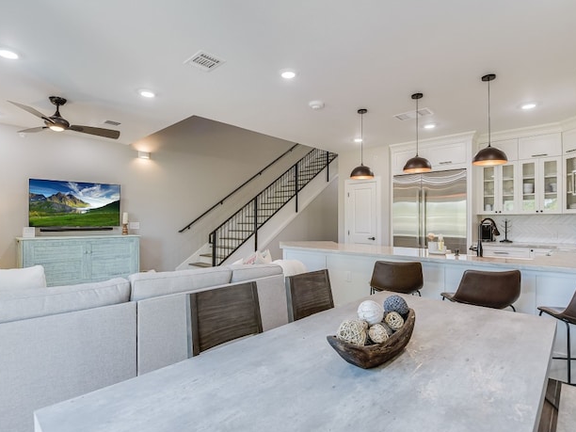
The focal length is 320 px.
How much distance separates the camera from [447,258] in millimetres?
3210

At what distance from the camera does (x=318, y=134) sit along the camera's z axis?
5.31 metres

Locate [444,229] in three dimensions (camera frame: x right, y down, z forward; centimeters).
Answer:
(265, 23, 545)

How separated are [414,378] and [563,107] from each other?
15.3ft

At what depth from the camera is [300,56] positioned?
2.77 meters

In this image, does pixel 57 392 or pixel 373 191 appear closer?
pixel 57 392

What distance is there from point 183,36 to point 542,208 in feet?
18.0

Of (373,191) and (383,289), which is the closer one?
(383,289)

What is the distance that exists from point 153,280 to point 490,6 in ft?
9.49

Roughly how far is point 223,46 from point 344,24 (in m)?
0.98

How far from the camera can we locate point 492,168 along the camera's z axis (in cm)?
540

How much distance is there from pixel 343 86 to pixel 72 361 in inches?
127

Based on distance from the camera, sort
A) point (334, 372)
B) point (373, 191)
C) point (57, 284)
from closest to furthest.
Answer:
point (334, 372) < point (57, 284) < point (373, 191)

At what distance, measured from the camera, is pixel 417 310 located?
73.3 inches

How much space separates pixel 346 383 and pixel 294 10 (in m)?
2.27

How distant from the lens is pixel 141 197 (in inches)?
236

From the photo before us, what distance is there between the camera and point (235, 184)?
24.0 feet

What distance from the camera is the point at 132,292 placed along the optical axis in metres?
2.06

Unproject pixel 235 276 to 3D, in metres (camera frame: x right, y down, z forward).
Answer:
(-0.42, 0.49, 2.61)

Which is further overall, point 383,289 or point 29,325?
point 383,289

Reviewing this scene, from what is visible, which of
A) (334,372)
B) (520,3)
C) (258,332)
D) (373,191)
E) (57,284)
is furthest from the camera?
(373,191)

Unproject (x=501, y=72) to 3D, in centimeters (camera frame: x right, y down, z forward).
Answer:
(201, -136, 305)

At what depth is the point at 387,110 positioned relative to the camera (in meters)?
4.12
